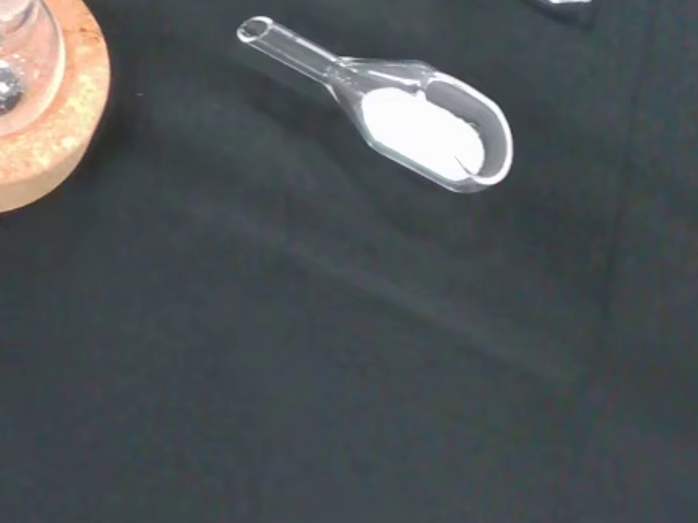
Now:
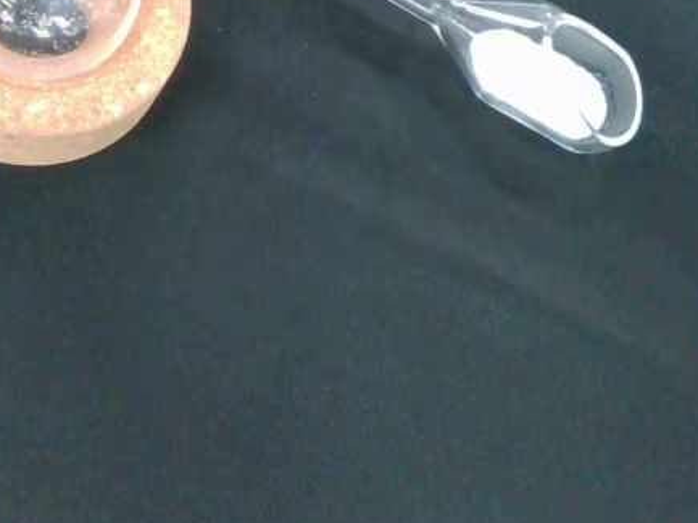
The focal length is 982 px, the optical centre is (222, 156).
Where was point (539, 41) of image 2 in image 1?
[415, 95]
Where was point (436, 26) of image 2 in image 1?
[329, 86]
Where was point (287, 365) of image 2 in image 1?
[206, 384]
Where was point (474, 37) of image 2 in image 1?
[364, 95]
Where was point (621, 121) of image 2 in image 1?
[494, 164]
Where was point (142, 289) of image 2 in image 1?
[74, 321]
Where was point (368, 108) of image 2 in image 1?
[273, 158]
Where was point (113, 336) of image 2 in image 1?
[49, 363]
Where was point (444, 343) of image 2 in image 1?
[345, 361]
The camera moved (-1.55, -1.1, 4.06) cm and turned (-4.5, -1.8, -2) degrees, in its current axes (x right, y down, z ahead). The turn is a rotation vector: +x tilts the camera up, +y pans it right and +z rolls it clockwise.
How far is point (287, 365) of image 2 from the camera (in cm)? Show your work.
Same point in image 1: (206, 384)
Lens distortion: small
Corrected for the turn = (206, 384) rotated by (4.5, 1.8, 2) degrees = (230, 304)
Parallax in y = 304 − 365 = -61 px
Pixels from centre = 304 − 156 = 148 px
Depth = (focal length × move down − pixels from centre × move ahead) ÷ parallax = (982 × (-1.1) − 148 × 4.06) ÷ (-61) = (-1080.2 − 600.88) ÷ (-61) = -1681.08 ÷ (-61) = 27.6 cm
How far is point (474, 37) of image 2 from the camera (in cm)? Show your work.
Same point in image 1: (364, 95)
Lens distortion: small
Corrected for the turn = (364, 95) rotated by (4.5, 1.8, 2) degrees = (400, 22)
Parallax in x = 400 − 474 = -74 px
Pixels from centre = 400 − 222 = 178 px
Depth = (focal length × move right − pixels from centre × move ahead) ÷ parallax = (982 × (-1.55) − 178 × 4.06) ÷ (-74) = (-1522.1 − 722.68) ÷ (-74) = -2244.78 ÷ (-74) = 30.3 cm
